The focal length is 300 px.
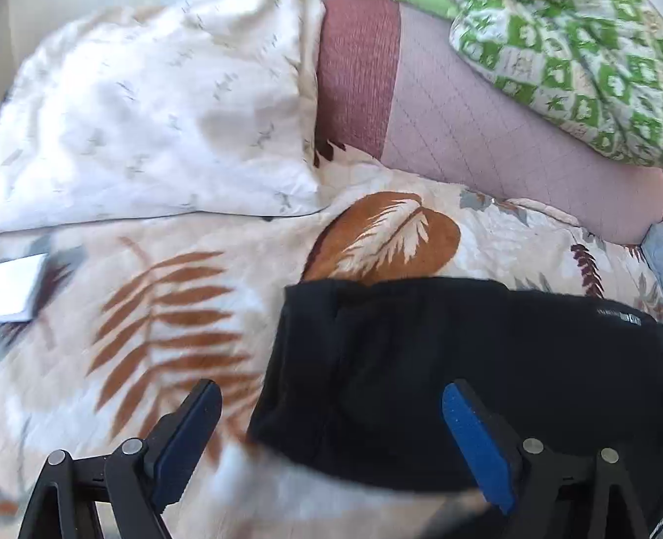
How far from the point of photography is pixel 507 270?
0.830 feet

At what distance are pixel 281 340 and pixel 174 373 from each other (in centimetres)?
6.8

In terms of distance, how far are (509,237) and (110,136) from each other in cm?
38.8

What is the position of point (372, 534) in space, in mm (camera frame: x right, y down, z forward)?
(23, 142, 116)

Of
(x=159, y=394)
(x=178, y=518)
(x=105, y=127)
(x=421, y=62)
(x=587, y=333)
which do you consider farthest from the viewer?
(x=421, y=62)

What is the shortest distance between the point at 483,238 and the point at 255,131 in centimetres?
22.9

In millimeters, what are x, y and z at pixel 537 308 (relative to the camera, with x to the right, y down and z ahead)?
(179, 30, 217)

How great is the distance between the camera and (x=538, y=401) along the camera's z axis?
0.163m

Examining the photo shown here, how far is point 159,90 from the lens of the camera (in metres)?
0.171

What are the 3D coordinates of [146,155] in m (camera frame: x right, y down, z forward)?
(-0.138, -0.089, 0.187)

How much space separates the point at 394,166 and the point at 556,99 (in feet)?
0.698

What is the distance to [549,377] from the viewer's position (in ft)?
0.579

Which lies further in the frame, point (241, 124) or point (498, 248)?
point (498, 248)

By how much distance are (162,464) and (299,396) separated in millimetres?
92

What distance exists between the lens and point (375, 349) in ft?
0.562

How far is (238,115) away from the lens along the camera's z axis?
7.82 inches

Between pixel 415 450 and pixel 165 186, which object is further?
pixel 165 186

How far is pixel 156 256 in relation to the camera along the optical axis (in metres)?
0.195

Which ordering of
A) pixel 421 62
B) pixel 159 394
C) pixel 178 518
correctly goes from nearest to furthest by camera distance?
pixel 178 518
pixel 159 394
pixel 421 62

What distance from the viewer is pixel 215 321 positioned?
17.8 cm

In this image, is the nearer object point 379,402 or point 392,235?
point 379,402

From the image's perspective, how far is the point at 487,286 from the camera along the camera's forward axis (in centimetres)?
21.9

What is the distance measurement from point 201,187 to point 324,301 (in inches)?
5.06
